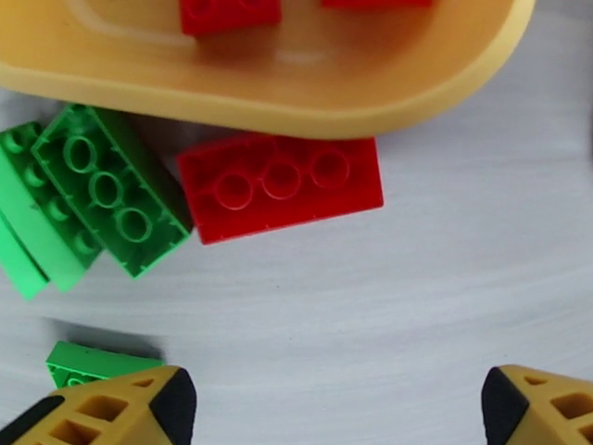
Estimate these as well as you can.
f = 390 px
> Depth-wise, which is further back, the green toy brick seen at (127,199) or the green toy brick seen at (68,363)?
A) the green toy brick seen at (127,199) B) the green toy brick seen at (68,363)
B
